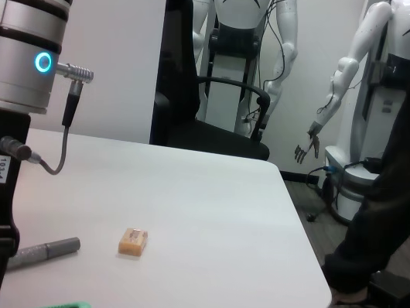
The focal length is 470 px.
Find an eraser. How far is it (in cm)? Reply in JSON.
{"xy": [132, 241], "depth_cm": 45.9}
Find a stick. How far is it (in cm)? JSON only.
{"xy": [43, 251], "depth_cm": 42.5}
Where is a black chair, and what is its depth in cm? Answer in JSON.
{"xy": [191, 95], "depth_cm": 207.0}
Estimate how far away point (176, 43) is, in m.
2.014
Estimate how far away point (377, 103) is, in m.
2.588
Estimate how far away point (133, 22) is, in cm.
82.0
